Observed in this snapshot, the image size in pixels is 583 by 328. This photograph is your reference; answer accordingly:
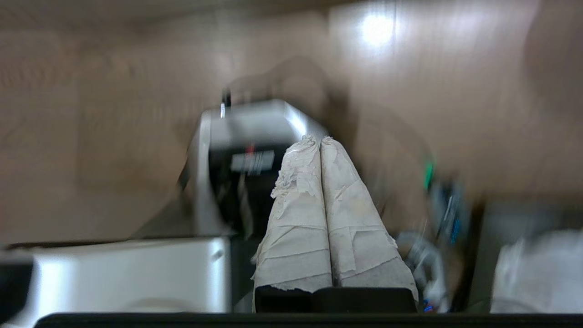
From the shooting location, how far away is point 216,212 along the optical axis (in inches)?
36.01

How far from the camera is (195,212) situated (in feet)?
3.24

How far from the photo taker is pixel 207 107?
106.6 centimetres
